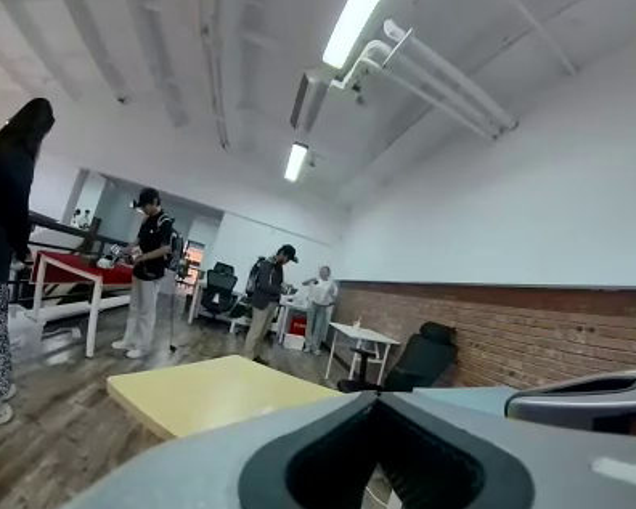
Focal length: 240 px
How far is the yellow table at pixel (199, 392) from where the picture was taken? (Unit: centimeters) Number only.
60.9
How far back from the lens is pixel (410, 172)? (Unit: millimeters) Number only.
3130
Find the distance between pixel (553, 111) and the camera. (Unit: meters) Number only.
1.136
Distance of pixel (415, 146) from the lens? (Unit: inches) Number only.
110.9
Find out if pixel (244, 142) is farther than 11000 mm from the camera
Nope.
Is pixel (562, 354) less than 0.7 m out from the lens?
Nope.
